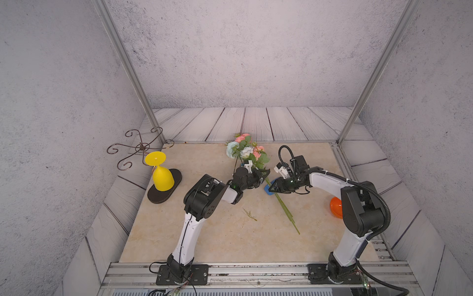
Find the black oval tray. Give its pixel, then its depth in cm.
(154, 196), 96.0 cm
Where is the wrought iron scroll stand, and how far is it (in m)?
(141, 147), 0.769 m
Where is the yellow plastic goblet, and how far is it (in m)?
(163, 181), 0.768 m
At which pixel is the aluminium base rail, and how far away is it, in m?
(261, 275), 0.759 m
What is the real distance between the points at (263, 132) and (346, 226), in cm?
79.0
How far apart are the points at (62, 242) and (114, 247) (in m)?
0.275
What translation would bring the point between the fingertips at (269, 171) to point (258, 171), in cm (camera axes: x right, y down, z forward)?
-6.1, -0.1, -4.2
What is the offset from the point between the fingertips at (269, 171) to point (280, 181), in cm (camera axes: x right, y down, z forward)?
2.8, 3.5, -13.0
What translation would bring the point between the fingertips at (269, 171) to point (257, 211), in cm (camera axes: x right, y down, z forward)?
-6.6, 19.7, -3.8
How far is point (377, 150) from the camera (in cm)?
94.2
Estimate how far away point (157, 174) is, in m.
0.766
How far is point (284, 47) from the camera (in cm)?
84.7
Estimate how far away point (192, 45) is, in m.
0.838
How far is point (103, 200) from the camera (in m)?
0.728
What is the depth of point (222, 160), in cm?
113.5
